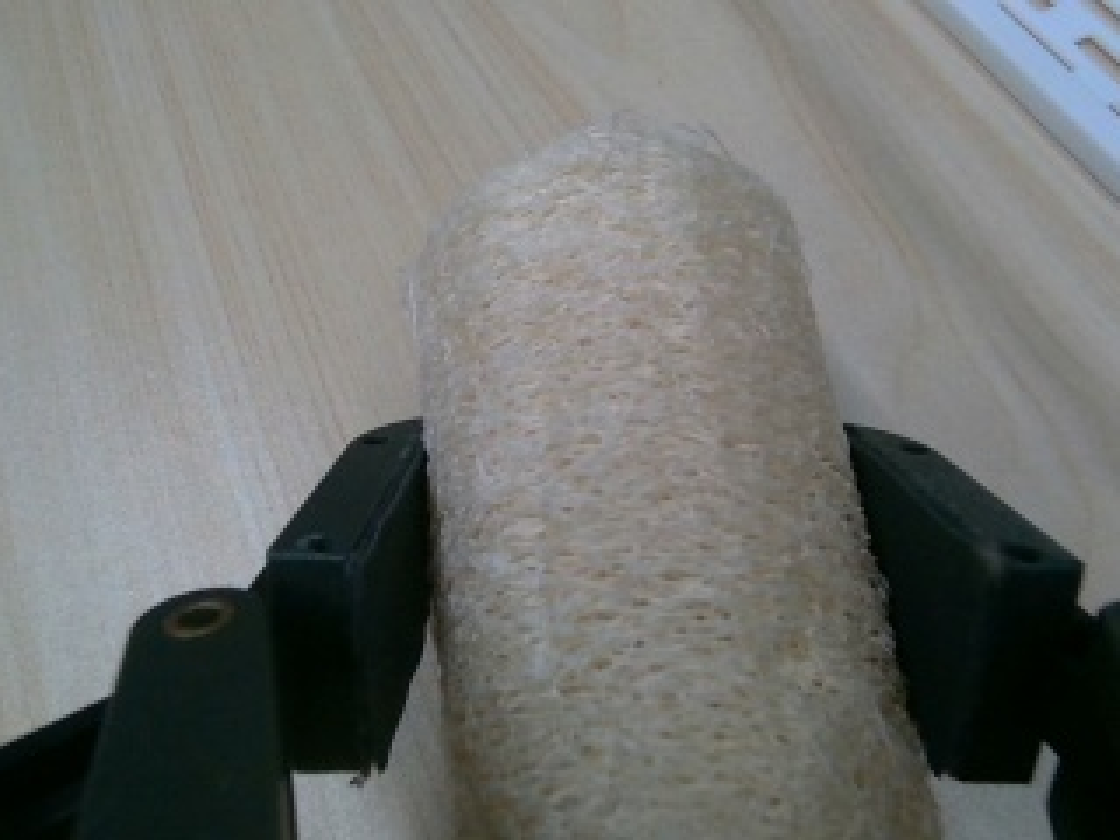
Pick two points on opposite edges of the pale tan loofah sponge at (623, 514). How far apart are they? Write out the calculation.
Physical span ≈ 4.4 cm
Edge pixels: (438, 559), (846, 461)
Span in pixels = √((846 - 438)² + (559 - 461)²) = 420 px
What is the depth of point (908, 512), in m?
0.076
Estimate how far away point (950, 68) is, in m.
0.151
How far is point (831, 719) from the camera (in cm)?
6.6
